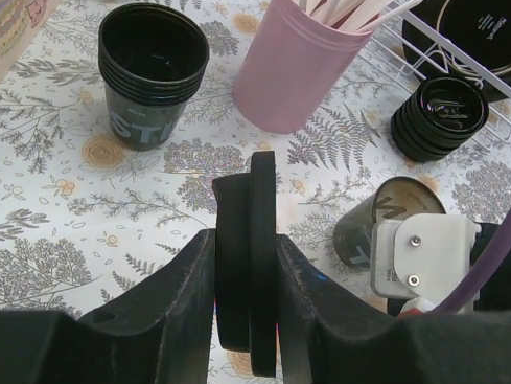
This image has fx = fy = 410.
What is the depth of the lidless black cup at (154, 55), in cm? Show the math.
Physical span: about 13.2 cm
Opposite edges: (154, 4), (154, 148)
Span in pixels = 148 - 4 = 144 px
Distance = focal length * physical span / span in pixels = 410 * 13.2 / 144 = 37.6 cm
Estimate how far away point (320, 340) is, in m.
0.055
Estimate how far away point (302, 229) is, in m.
0.446
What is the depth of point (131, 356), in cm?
4.7
